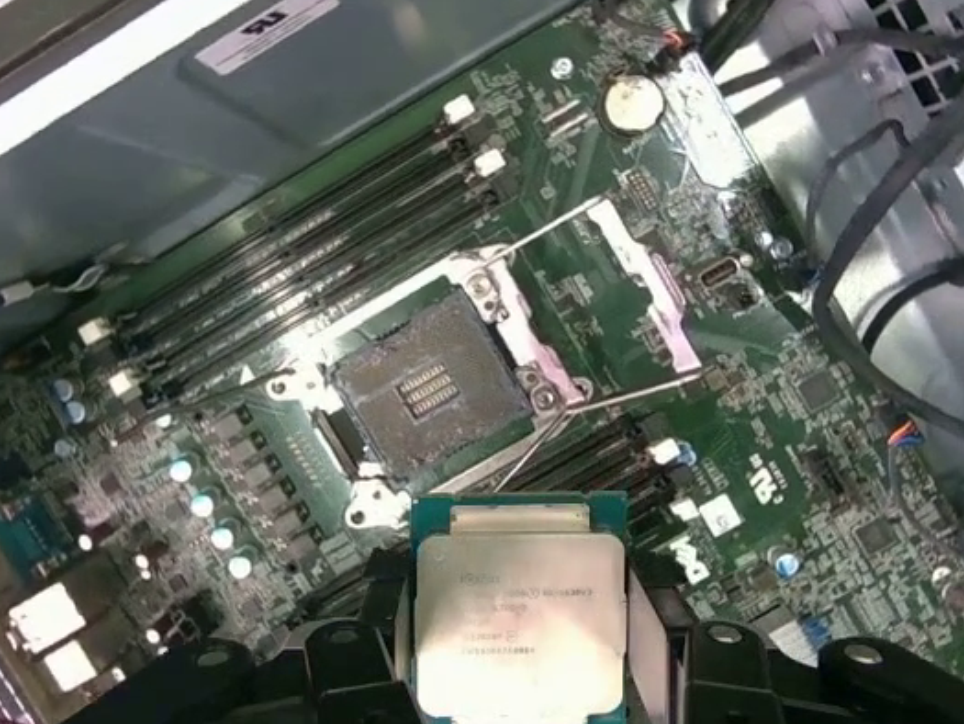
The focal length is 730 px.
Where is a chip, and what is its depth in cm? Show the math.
Location: (432, 388)
Endpoints: (359, 429), (498, 350)
Size in pixels = √((498 - 359)² + (429 - 350)²) = 160 px
Real size ≈ 5.8 cm
Distance = focal length · real size / size in pixels = 730 · 5.8 / 160 = 26.5 cm
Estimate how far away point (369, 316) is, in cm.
26.4
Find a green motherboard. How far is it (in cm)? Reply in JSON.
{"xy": [549, 269], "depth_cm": 26.4}
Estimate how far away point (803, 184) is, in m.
0.272
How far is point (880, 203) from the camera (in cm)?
20.1
